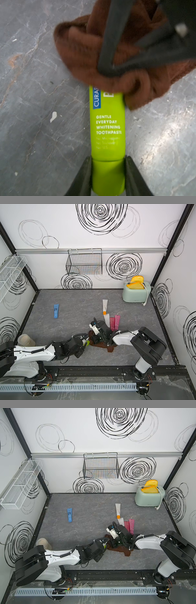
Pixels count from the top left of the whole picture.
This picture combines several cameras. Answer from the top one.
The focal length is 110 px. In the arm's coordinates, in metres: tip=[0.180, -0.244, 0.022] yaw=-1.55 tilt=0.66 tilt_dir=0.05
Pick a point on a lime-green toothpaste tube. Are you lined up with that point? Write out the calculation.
Lime-green toothpaste tube: at (107, 128)
Going straight down, the gripper lands at: (108, 161)
Gap right in the image ≈ 0.000 m
Gap up in the image ≈ 0.026 m
Image right, in the arm's axes = (cos(yaw), sin(yaw)) = (cos(-1.55), sin(-1.55)) = (0.021, -1.000)
Image up, in the arm's axes = (-sin(yaw), cos(yaw)) = (1.000, 0.021)
Move = gap right · image right + gap up · image up = 0.000 · (0.021, -1.000) + 0.026 · (1.000, 0.021) = (0.026, 0.001) m
New position = tip + move = (0.180, -0.244) + (0.026, 0.001) = (0.206, -0.243) m
Length of the move = √(0.026² + 0.001²) = 0.026 m
Lined up (within 0.02 m)? 0.026 ≥ 0.02, so no
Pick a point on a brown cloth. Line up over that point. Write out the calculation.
Brown cloth: at (81, 51)
Going straight down, the gripper lands at: (108, 161)
Gap right in the image ≈ -0.021 m
Gap up in the image ≈ 0.085 m
Image right, in the arm's axes = (cos(yaw), sin(yaw)) = (cos(-1.55), sin(-1.55)) = (0.021, -1.000)
Image up, in the arm's axes = (-sin(yaw), cos(yaw)) = (1.000, 0.021)
Move = gap right · image right + gap up · image up = -0.021 · (0.021, -1.000) + 0.085 · (1.000, 0.021) = (0.085, 0.023) m
New position = tip + move = (0.180, -0.244) + (0.085, 0.023) = (0.265, -0.221) m
Length of the move = √(0.085² + 0.023²) = 0.088 m
Lined up already (within 0.02 m)? 0.088 ≥ 0.02, so no
